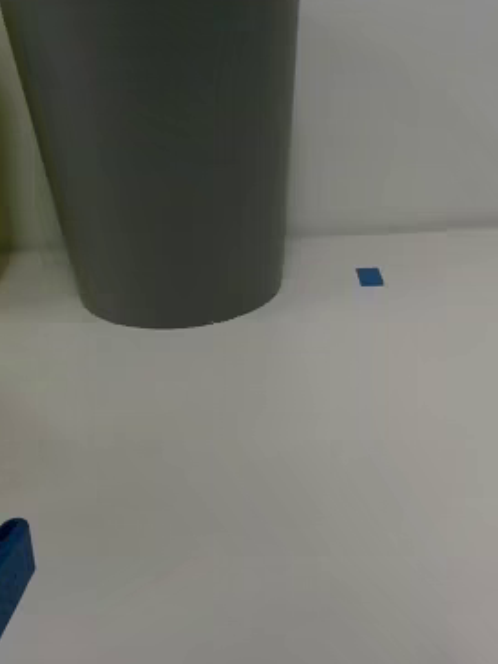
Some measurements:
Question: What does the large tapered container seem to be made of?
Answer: It seems to be made of smooth plastic.

Question: How far do you reckon the spot at (486,340) is from the gray bin located at (157,150) in centimetres? Roughly is fine. Number only.
Answer: 24

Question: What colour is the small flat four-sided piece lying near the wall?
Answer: It is blue.

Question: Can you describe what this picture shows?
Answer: A dark gray tapered container stands on a pale surface against a light wall, with a small flat blue square to its right and part of a blue object at the lower left edge.

Question: Please tell me the depth of the gray bin located at (157,150) as seen from the camera. Measure in centimetres. Roughly is fine. Number only.
Answer: 44

Question: For this image, determine the depth of the spot at (425,123). Measure in centimetres. Roughly is fine. Number only.
Answer: 62

